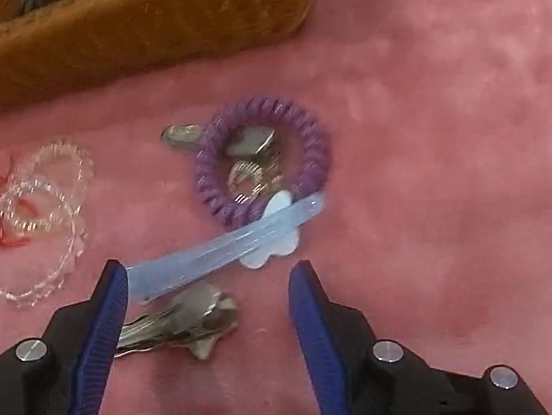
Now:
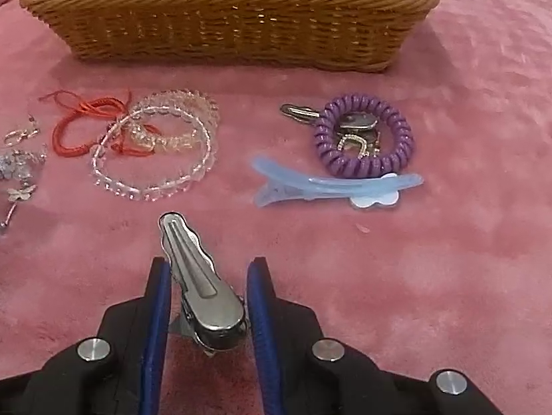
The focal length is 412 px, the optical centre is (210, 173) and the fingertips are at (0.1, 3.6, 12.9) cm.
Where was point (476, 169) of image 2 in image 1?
[423, 174]
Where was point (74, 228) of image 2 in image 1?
out of view
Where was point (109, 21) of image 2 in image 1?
out of view
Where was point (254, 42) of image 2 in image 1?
[130, 49]
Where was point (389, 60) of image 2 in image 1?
[297, 19]
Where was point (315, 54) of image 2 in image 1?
[202, 42]
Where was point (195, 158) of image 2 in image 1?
[64, 244]
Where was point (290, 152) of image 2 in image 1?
[172, 202]
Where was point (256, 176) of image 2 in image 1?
[128, 253]
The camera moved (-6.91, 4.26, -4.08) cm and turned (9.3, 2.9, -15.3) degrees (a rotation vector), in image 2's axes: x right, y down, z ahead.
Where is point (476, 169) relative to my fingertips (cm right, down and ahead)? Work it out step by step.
In image 1: (423, 174)
Lens distortion: noticeable, but triangulation still works here
Without the rotation = (423, 174) rotated by (-9.3, -2.9, 15.3) degrees = (386, 294)
Parallax in y = 294 - 169 = 125 px
Pixels from centre = 294 - 173 = 121 px
Depth = (focal length * move down - pixels from centre * move ahead) / parallax = (412 * 4.26 - 121 * (-4.08)) / 125 = (1755.12 - (-493.68)) / 125 = 2248.8 / 125 = 18.0 cm
Right of the camera ~ 13.7 cm
Down from the camera ~ -0.2 cm
Offset = (right, down, depth) - fingertips = (13.7, -0.2, 18.0) - (0.1, 3.6, 12.9) = (13.6, -3.8, 5.1) cm
If I closed now, would that point be between the fingertips? no
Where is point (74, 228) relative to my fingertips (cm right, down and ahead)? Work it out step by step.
In image 1: out of view, so can't triangulate
Estimated depth ~ 16.8 cm
Right of the camera ~ -5.8 cm
Down from the camera ~ 2.3 cm
Offset = (right, down, depth) - fingertips = (-5.8, 2.3, 16.8) - (0.1, 3.6, 12.9) = (-5.9, -1.3, 3.9) cm
If I closed now, would that point be between the fingertips? no
